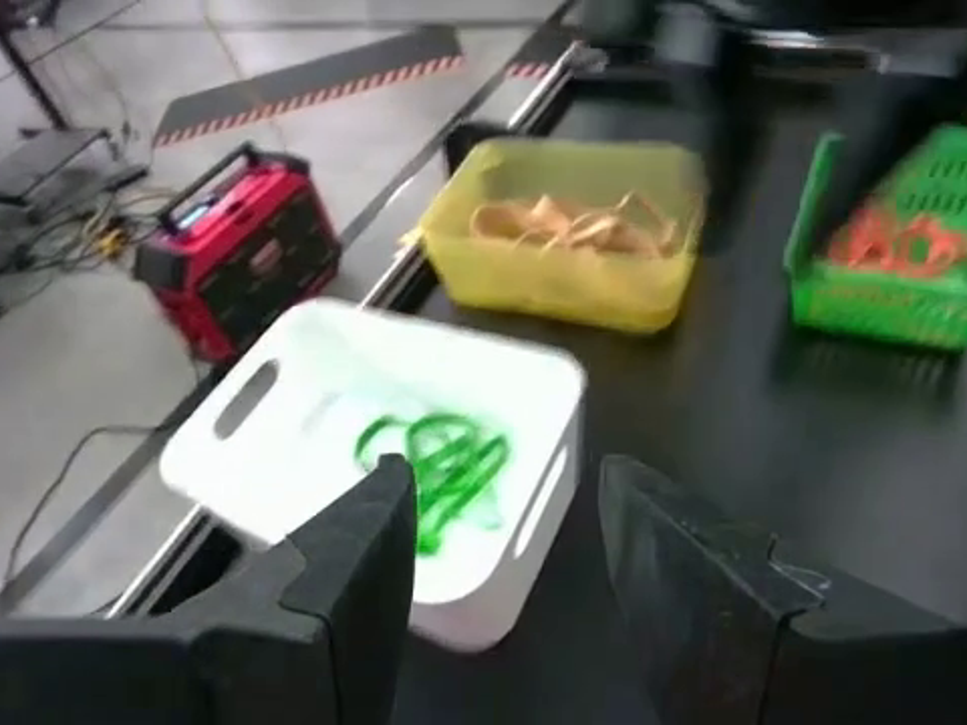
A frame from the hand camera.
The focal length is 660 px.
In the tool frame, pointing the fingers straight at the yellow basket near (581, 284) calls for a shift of 0.074m to the right and 0.039m down.
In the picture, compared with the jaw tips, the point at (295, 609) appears lower.
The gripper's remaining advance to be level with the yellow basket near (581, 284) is 0.326m.
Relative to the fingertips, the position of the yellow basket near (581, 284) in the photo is higher.
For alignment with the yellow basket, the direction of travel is right.
